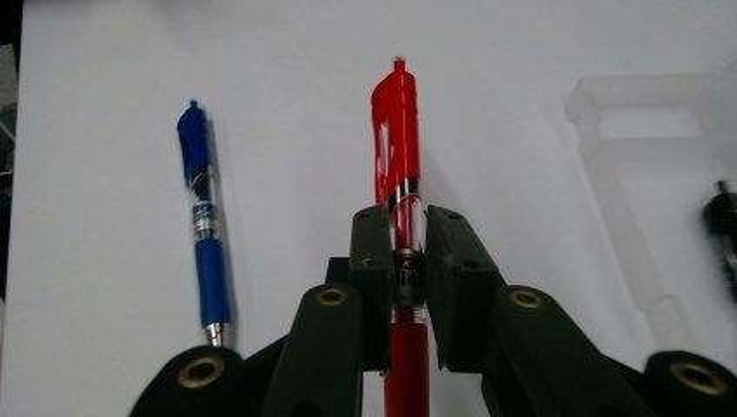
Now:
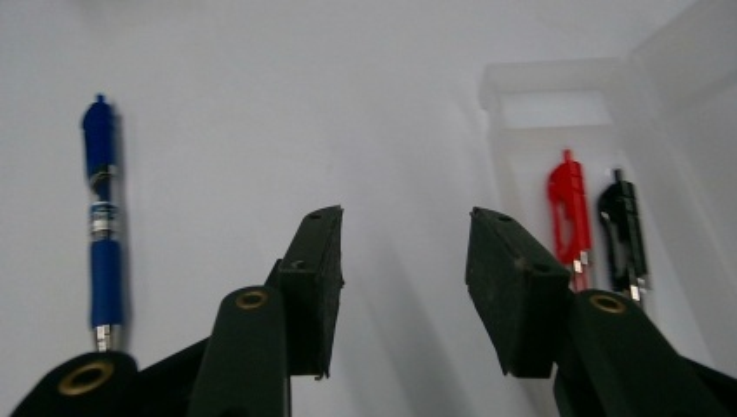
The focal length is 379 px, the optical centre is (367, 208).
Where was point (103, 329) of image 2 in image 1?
[214, 327]
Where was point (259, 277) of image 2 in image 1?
hidden
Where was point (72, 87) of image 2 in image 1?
[163, 94]
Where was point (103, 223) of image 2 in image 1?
[205, 222]
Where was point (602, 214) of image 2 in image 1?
[708, 225]
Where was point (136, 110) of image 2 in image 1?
[226, 116]
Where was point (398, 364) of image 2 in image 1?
hidden
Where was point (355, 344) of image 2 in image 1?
hidden
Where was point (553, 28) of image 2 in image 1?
[631, 47]
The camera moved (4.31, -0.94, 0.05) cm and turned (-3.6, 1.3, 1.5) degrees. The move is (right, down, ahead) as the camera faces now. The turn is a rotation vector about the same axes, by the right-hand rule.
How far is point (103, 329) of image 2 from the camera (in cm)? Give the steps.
Match in image 1: (214, 327)
Lens distortion: small
Without the rotation = (214, 327) rotated by (3.6, -1.3, -1.5) degrees = (210, 306)
Parallax in x = 210 − 103 = 107 px
Pixels from centre = 210 − 367 = -157 px
Depth = (focal length × move right − pixels from centre × move ahead) / parallax = (379 × 4.31 − (-157) × 0.05) / 107 = (1633.49 − (-7.85)) / 107 = 1641.34 / 107 = 15.3 cm
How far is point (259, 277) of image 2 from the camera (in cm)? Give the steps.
Match in image 1: hidden, so can't triangulate
Depth by eye ≈ 16.8 cm
